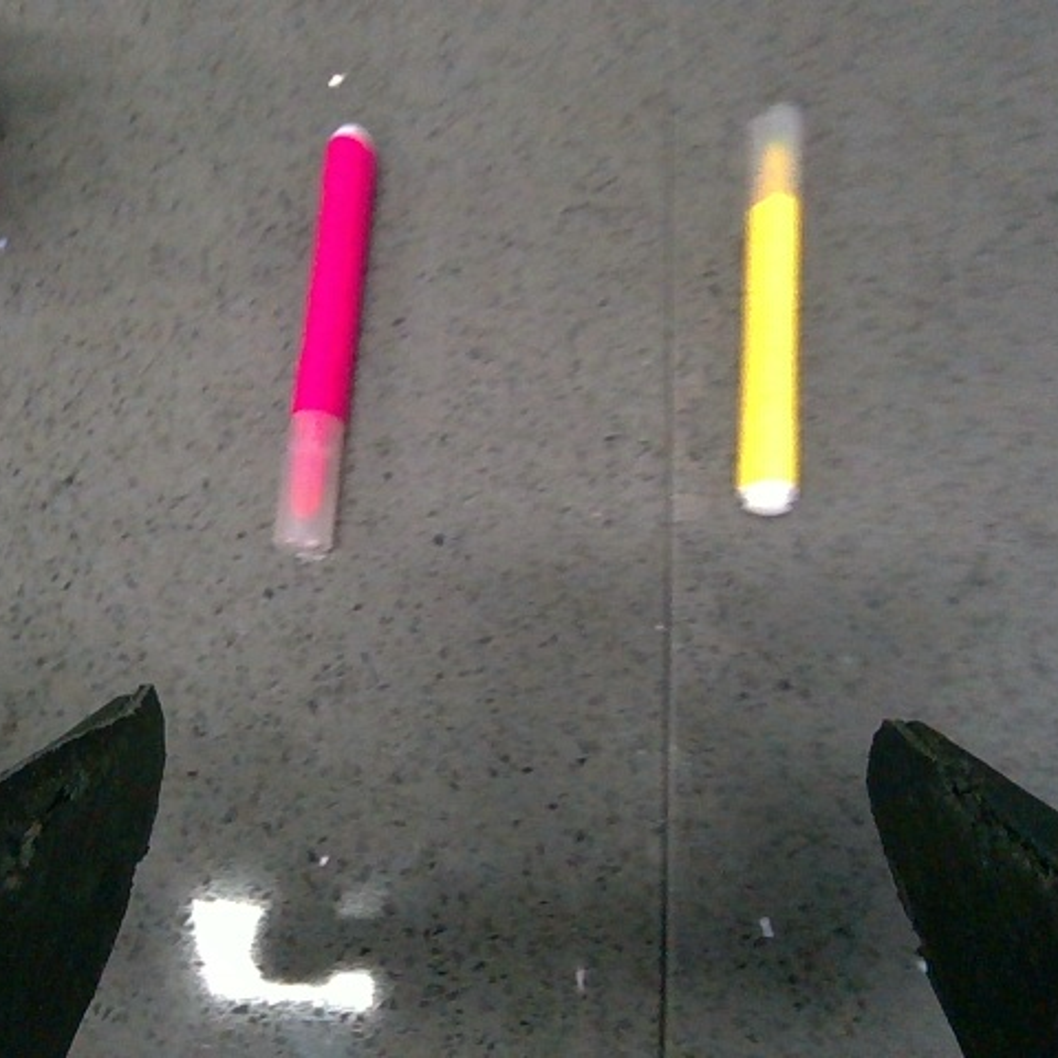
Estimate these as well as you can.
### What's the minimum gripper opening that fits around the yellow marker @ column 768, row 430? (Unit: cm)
1.5

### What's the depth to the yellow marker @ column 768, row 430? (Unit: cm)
23.5

